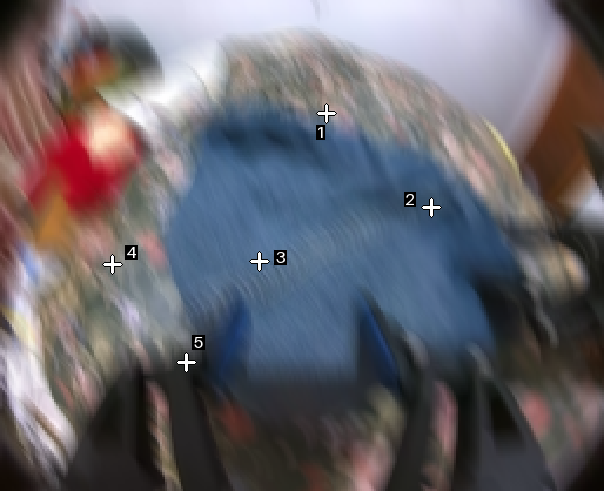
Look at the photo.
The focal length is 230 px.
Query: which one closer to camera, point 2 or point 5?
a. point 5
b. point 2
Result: a
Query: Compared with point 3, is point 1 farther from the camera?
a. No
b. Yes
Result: b
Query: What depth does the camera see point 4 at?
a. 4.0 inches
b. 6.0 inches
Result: b
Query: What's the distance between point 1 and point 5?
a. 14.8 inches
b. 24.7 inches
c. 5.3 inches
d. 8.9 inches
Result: a
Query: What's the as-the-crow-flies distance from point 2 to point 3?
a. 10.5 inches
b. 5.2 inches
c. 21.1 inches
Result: b
